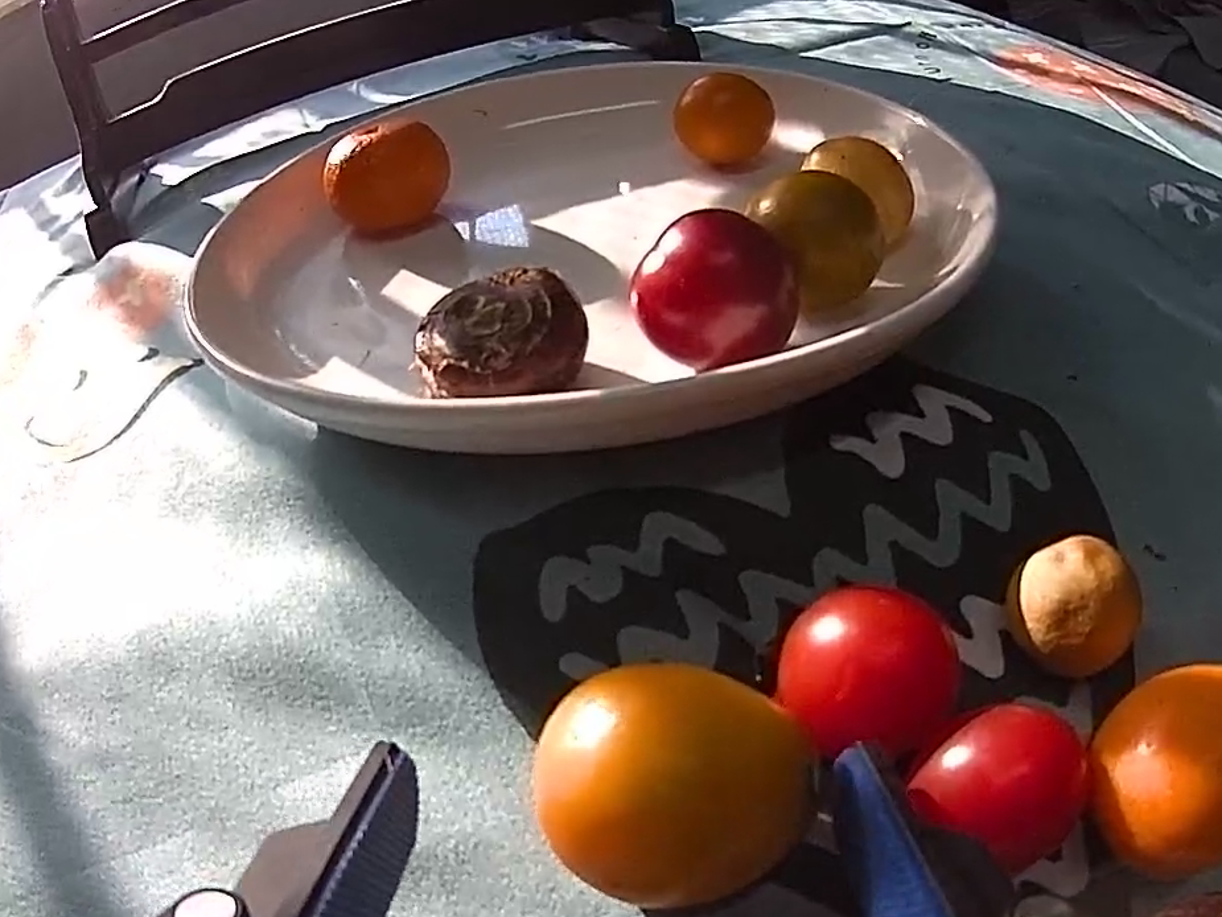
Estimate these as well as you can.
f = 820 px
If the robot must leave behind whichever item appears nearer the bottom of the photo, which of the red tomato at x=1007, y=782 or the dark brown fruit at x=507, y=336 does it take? the dark brown fruit
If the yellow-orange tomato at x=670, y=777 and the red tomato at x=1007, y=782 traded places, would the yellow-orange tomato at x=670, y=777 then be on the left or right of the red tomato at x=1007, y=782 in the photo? right
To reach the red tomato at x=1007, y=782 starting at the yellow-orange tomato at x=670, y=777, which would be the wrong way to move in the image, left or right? left
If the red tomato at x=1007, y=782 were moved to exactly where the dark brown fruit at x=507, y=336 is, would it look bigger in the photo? no
